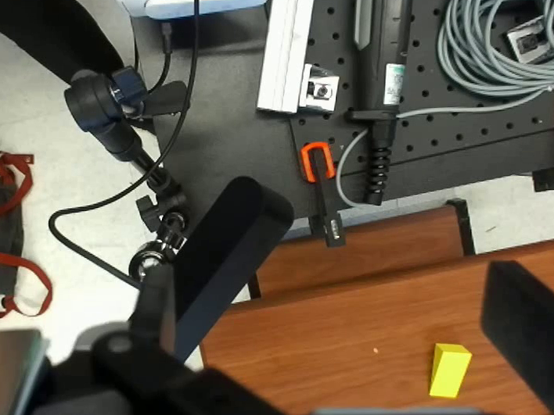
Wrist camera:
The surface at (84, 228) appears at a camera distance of 1.372 metres.
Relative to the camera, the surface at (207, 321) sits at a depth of 0.314 metres.
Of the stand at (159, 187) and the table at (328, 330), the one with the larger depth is the table.
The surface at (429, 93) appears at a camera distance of 0.604 metres.
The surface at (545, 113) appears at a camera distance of 0.610 metres.
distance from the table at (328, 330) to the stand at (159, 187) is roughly 0.256 metres
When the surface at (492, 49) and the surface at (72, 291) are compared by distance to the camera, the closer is the surface at (492, 49).
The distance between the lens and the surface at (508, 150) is 0.616 metres.
